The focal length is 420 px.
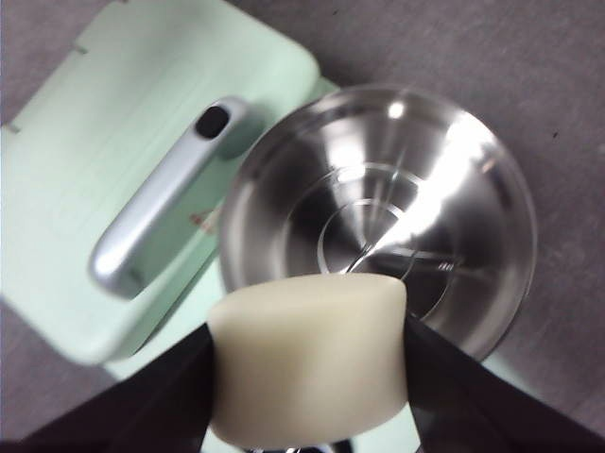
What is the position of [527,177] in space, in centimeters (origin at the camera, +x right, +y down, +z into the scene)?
(18.0, -3.9, 35.5)

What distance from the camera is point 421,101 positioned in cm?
22.5

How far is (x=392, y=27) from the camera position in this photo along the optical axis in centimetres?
39.6

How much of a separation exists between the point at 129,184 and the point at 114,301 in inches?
3.04

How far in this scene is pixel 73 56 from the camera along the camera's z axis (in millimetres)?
323

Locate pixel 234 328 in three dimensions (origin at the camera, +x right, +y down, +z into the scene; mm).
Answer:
(-18, 24, 99)

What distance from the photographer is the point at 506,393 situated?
79mm

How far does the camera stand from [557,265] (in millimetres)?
339

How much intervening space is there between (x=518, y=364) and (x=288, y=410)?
29.1cm

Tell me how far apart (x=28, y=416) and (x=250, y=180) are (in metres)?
0.295

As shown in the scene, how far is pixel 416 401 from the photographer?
105 mm

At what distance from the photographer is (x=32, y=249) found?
28.4cm

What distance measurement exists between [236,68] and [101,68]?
102mm

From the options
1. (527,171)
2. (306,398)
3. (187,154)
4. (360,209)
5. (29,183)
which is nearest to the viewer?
(306,398)

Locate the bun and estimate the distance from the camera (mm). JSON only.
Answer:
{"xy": [310, 354], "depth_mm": 95}

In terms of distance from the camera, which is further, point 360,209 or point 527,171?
point 527,171

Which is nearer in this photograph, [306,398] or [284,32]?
[306,398]

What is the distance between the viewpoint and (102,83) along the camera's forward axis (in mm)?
309
